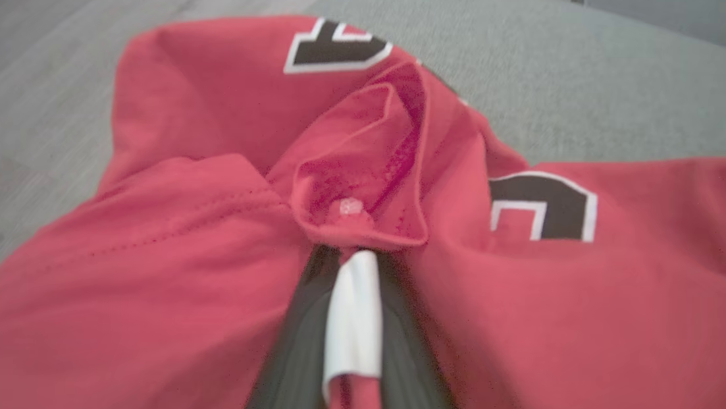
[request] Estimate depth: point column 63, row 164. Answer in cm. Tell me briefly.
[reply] Point column 63, row 164 sits 53.2 cm from the camera.
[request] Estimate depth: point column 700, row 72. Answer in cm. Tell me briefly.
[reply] Point column 700, row 72 sits 19.1 cm from the camera.
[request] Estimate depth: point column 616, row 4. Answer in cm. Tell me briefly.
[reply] Point column 616, row 4 sits 50.1 cm from the camera.
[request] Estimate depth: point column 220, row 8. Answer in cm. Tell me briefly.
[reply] Point column 220, row 8 sits 80.5 cm from the camera.
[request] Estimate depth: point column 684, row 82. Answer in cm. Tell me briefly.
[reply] Point column 684, row 82 sits 18.3 cm from the camera.
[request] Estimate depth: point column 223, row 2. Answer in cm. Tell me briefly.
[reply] Point column 223, row 2 sits 81.5 cm from the camera.
